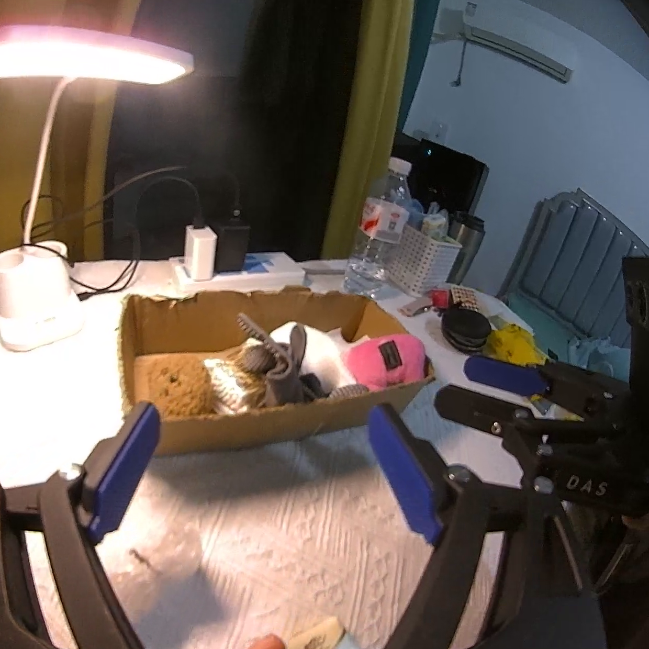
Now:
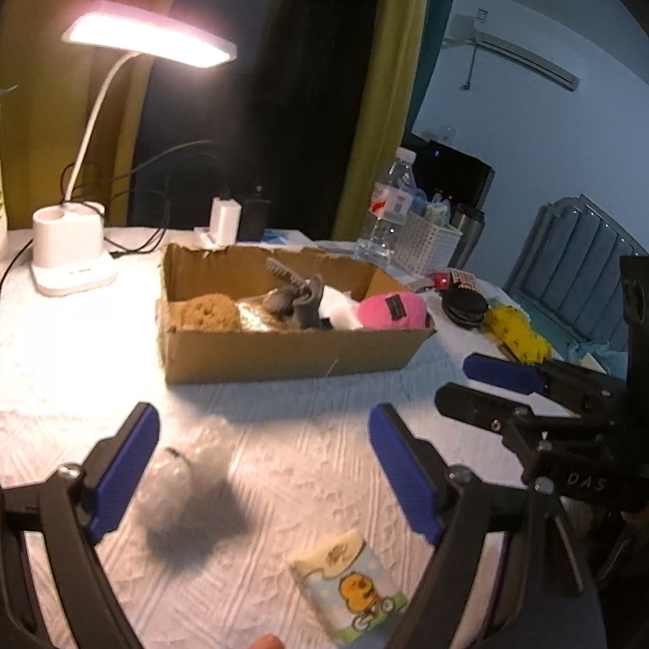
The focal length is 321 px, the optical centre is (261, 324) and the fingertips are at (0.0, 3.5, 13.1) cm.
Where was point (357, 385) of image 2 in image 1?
[346, 443]
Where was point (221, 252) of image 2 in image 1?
[190, 300]
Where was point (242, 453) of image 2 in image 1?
[216, 535]
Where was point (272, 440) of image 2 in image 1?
[250, 519]
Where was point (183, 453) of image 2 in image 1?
[146, 558]
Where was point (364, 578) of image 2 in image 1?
out of view
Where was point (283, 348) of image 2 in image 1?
[259, 423]
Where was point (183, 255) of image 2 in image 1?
[148, 307]
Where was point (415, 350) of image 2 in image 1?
[412, 397]
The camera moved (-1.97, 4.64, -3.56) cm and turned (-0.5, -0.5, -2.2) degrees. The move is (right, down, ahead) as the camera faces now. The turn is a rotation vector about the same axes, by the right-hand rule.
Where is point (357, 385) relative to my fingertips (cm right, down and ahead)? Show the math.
In image 1: (346, 443)
Lens distortion: too large to triangulate
Estimated depth ≈ 30.0 cm
Right of the camera ≈ 9.3 cm
Down from the camera ≈ 5.9 cm
From the fingertips = (right, down, depth) − fingertips = (9.3, 5.9, 30.0) − (0.0, 3.5, 13.1) = (9.3, 2.4, 16.9) cm
Would the fingertips close on that exact spot? no
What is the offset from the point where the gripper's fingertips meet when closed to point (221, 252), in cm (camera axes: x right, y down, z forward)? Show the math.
In image 1: (190, 300)
Lens distortion: small
Without the rotation = (190, 300) rotated by (0.5, 0.5, 2.2) degrees = (194, 295)
Parallax in y = 295 − 252 = 43 px
Pixels from centre = 295 − 324 = -29 px
Depth = (focal length × move down − pixels from centre × move ahead) ÷ parallax = (321 × 4.64 − (-29) × (-3.56)) ÷ 43 = (1489.44 − 103.24) ÷ 43 = 1386.2 ÷ 43 = 32.2 cm
Right of the camera ≈ -4.2 cm
Down from the camera ≈ -7.4 cm
From the fingertips = (right, down, depth) − fingertips = (-4.2, -7.4, 32.2) − (0.0, 3.5, 13.1) = (-4.2, -10.9, 19.1) cm
Would the fingertips close on that exact spot? no
